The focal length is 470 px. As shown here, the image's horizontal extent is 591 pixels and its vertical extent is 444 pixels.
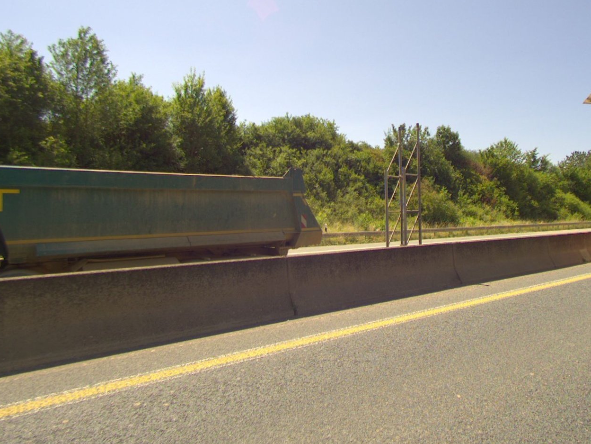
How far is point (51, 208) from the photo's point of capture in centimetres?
736

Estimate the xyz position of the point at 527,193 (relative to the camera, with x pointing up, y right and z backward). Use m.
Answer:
(3.40, 29.20, -57.07)

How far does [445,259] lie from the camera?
883 cm

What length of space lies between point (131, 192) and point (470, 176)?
51.7m

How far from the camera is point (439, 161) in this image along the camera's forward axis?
52295mm

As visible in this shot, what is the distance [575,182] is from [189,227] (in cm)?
7516

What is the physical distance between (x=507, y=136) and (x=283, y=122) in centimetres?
3370

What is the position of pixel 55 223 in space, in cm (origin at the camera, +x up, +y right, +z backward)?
(-1, -360, -738)

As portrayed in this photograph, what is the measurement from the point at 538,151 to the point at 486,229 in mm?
33478

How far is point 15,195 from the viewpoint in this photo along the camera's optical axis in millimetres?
7126

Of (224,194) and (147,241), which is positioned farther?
(224,194)

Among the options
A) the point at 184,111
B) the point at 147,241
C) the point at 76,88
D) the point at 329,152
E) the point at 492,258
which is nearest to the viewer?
the point at 147,241

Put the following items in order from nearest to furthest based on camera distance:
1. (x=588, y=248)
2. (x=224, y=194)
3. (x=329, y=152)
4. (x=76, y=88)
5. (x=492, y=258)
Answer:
(x=224, y=194) < (x=492, y=258) < (x=588, y=248) < (x=76, y=88) < (x=329, y=152)

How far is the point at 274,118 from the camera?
44.1 meters

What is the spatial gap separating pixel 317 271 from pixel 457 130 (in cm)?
5409

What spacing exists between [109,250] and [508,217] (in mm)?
49304

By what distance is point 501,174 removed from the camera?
183 ft

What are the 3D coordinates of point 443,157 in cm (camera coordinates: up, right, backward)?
(705, 1691, -5234)

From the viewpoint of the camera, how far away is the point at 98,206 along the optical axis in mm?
7750

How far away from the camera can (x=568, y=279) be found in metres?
9.05

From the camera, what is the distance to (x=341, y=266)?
23.8ft

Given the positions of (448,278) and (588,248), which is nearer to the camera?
(448,278)

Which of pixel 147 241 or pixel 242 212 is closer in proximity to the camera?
pixel 147 241
